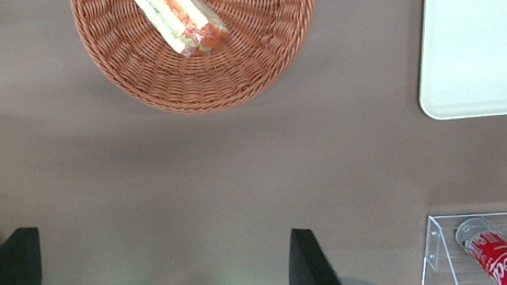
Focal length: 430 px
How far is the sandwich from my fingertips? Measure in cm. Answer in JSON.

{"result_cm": 33.9}

